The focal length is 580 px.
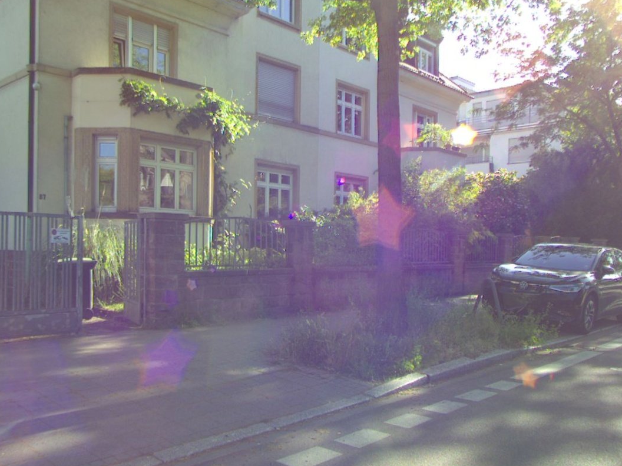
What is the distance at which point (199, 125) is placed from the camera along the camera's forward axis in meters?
14.5

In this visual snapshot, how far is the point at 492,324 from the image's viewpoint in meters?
9.93

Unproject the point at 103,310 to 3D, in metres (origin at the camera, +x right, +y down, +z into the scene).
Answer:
(-3.90, 1.40, 10.55)

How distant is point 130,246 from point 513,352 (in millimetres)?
6195

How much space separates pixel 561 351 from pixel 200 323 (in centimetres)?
551

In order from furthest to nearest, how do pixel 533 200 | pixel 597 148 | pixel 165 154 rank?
pixel 597 148 → pixel 533 200 → pixel 165 154

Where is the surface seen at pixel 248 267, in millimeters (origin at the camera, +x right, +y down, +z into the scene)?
(-1146, 598, 10500)

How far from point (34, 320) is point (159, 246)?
222 cm

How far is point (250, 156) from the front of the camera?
17609 millimetres

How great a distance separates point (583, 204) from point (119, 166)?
22.0 m

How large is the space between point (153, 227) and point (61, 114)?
18.7ft

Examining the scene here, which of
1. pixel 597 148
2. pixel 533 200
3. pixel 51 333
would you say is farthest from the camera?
pixel 597 148

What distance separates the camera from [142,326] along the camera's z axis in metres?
8.84

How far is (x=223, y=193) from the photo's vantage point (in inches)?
642

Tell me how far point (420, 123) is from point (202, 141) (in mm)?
13480

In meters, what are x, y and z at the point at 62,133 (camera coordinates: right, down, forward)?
(-5.73, -2.21, 12.88)

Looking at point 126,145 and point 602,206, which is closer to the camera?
point 126,145

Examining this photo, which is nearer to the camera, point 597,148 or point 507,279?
point 507,279

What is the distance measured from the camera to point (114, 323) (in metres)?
9.05

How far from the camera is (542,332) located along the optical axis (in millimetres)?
10862

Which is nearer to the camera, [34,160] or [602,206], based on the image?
[34,160]

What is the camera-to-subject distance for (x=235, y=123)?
1601 centimetres

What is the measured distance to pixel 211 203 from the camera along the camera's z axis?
49.8 feet
